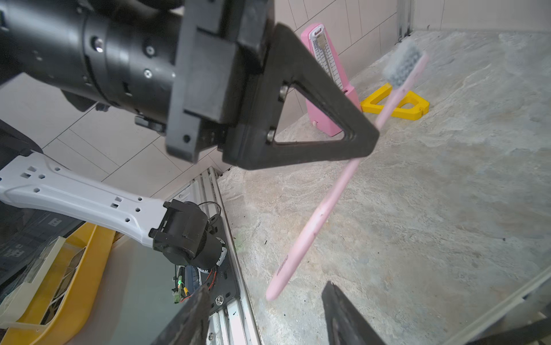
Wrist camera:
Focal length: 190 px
how far away is point (158, 295) from the camera in this shot
43.5 centimetres
From where the camera is, is point (468, 290) the more distant one compared to point (94, 64)? (Y/N)
Y
Can you tell how far point (67, 70) is from the camera?
10.2 centimetres
Please tell me whether point (152, 177) or point (365, 194) is farther from the camera.
point (152, 177)
please estimate depth for point (112, 296)
50.9 centimetres
How far do you reckon point (94, 64) is from point (365, 194)?
37.7 centimetres
Can you estimate how far point (158, 295) is from point (112, 296)?
18.5 centimetres
